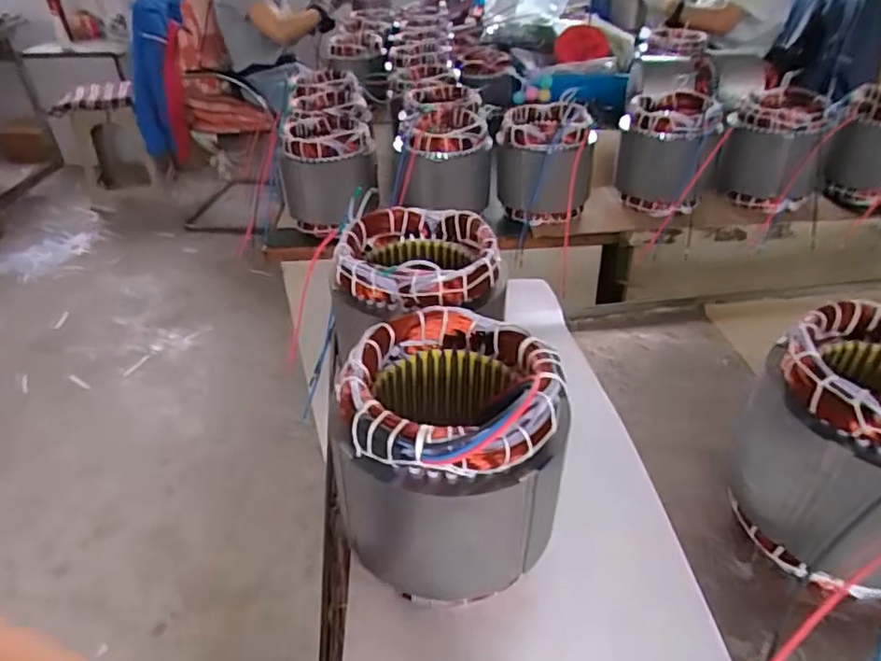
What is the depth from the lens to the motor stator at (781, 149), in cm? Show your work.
Opposite edges: (780, 87), (781, 210)
True size across the line of sight ≈ 20.8 cm
Size in pixels = √((781 - 780)² + (210 - 87)²) = 123 px
Focal length ≈ 610 px
Depth = focal length × true size / size in pixels = 610 × 20.8 / 123 = 103.2 cm
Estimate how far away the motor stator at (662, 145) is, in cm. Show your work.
Opposite edges: (666, 91), (666, 215)
True size across the line of sight ≈ 20.7 cm
Size in pixels = 215 - 91 = 124 px
Depth = focal length × true size / size in pixels = 610 × 20.7 / 124 = 101.8 cm
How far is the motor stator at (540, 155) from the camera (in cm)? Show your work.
Opposite edges: (548, 102), (548, 224)
True size across the line of sight ≈ 20.6 cm
Size in pixels = 224 - 102 = 122 px
Depth = focal length × true size / size in pixels = 610 × 20.6 / 122 = 103.0 cm
